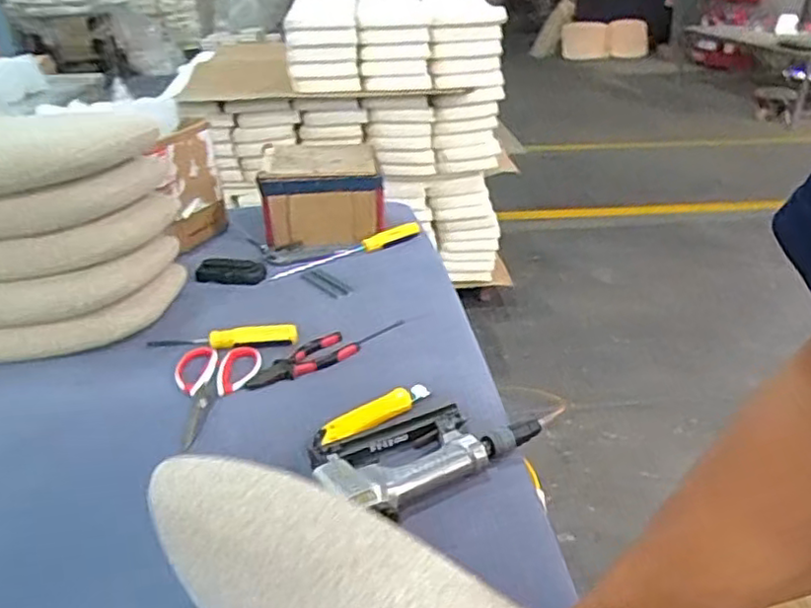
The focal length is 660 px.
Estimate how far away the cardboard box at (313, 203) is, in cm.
119.8
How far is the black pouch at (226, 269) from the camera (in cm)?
105.1
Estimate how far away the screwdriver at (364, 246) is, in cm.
114.1
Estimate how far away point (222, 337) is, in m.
0.869
